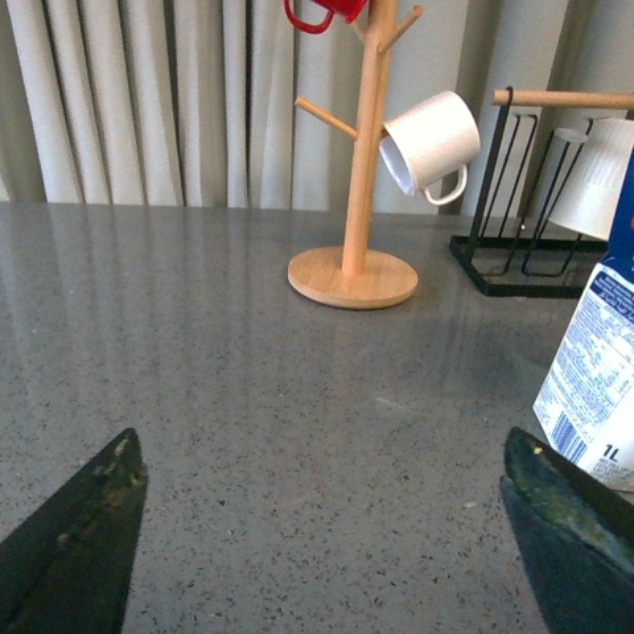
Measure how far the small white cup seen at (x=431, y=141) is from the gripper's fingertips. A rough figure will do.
16 inches
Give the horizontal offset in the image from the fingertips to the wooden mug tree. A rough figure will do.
3 inches to the right
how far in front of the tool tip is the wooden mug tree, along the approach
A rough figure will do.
15 inches
